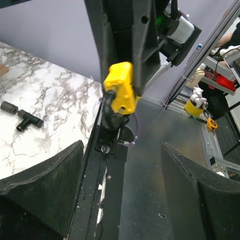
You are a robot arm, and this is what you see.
Q1. Tell me the distance between the camera and the padlock at (120, 87).
A1. ~193 millimetres.

Q2. More than 1000 millimetres between the camera and pixel (187, 56)? (Y/N)
A2. N.

Q3. Please tell me the depth of pixel (33, 59) as seen from the camera.
A3. ~822 millimetres.

